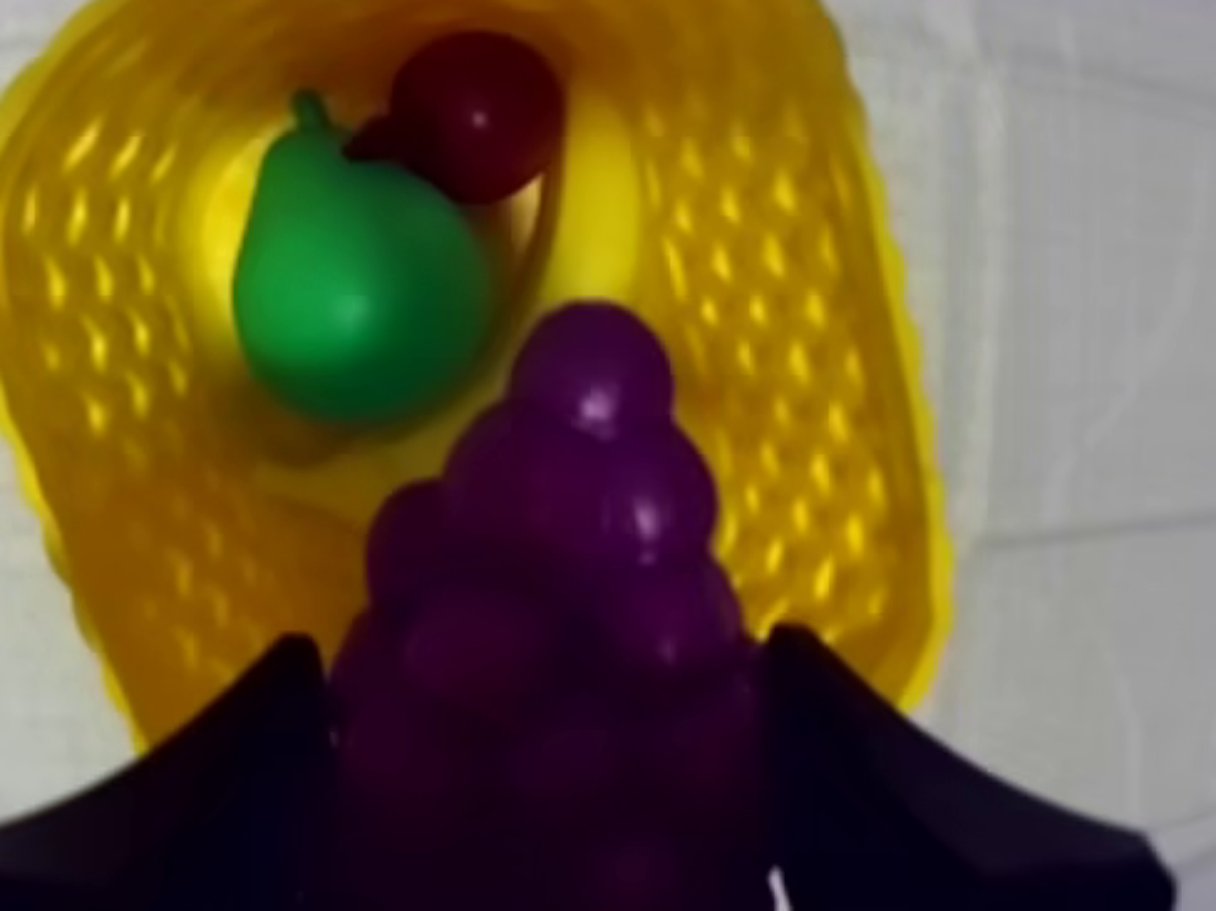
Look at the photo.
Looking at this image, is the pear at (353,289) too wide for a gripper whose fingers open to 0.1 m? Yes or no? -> No.
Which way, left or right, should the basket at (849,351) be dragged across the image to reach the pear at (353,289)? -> left
